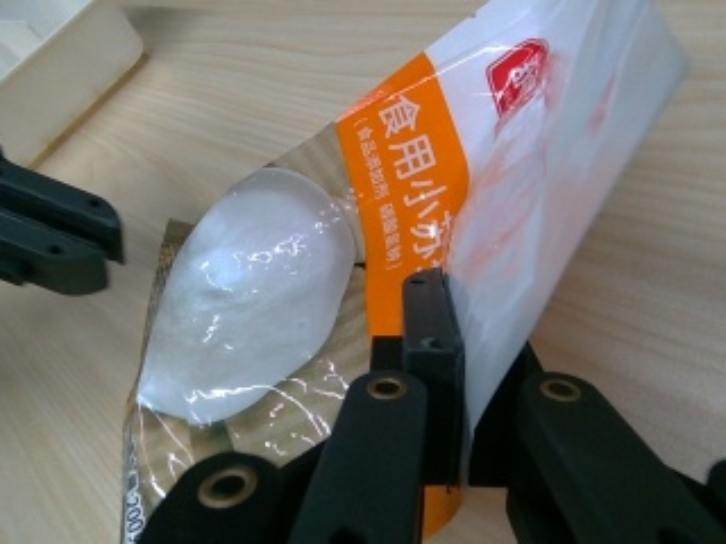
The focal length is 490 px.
Hey, which is nearer the camera, point (21, 409) or point (327, 483)? Reply in plain English.
Point (327, 483) is closer to the camera.
Hey, which is nearer the camera, point (314, 112) or point (293, 300)? Reply in plain English.
Point (293, 300) is closer to the camera.
Hey, which is nearer the camera, point (262, 449) or point (330, 309)? Reply in plain English.
Point (262, 449) is closer to the camera.
how far between point (330, 309) and point (702, 60)
Reply in plain English.
16 cm
Quick one: depth of point (702, 60)? Reply in plain English.
Close to 17 cm.
